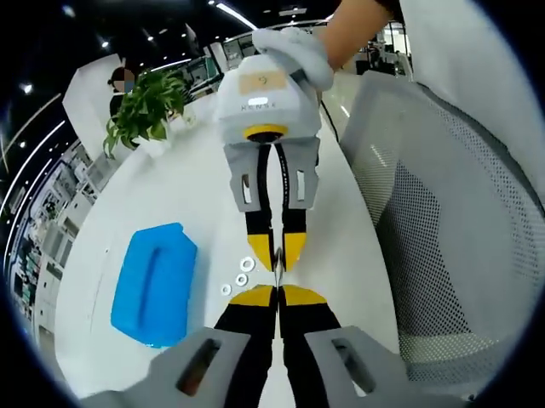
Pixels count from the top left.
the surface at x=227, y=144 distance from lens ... 14.7 cm.
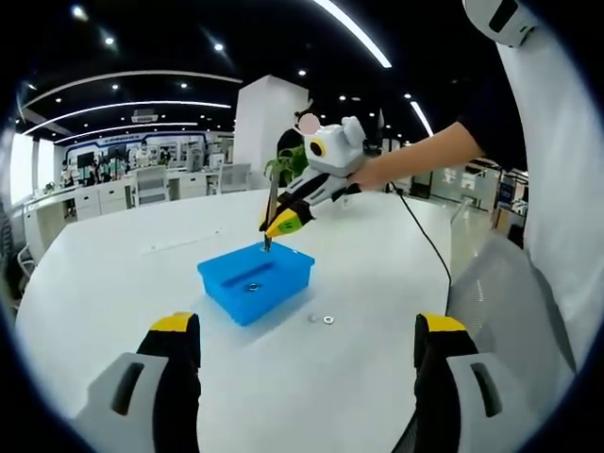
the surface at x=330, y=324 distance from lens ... 25.9 cm.
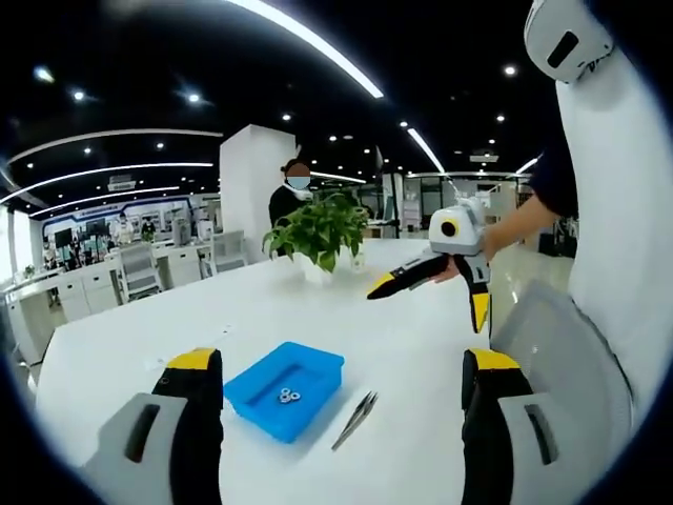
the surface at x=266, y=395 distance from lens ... 29.0 cm.
